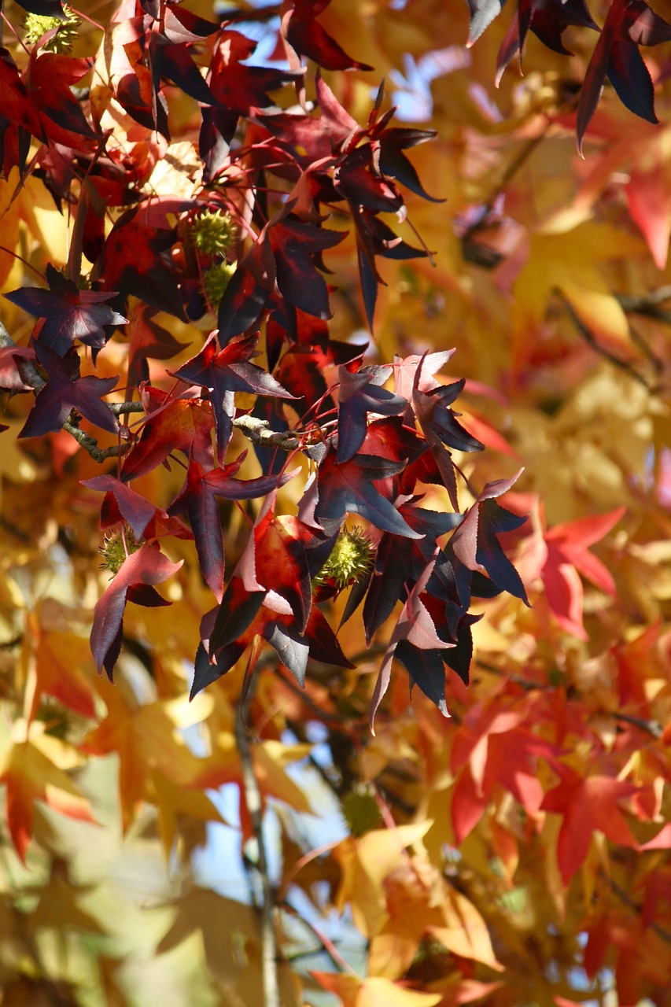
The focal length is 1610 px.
How far into the scene is the maple-shaped leaf near (416, 651), counting from the camera? Tell me briefly.
Answer:
73.2 centimetres, roughly.
Looking at this picture, how long is the spiky seed pod near (347, 560)? Tell me briefly.
Answer:
About 3.2 centimetres, I think.
what depth is the spiky seed pod near (347, 560) at
Tell me briefly.
Answer:
It's about 74.4 centimetres away.
How far is the spiky seed pod near (347, 560) away from the pink-tinged leaf near (208, 510)? Tell me briefly.
Answer:
~7.0 centimetres
Based on this photo, what's the distance between the burgundy leaf near (117, 597) and the maple-shaped leaf near (416, 651)? Tell me briefly.
Answer:
About 13.7 centimetres apart.
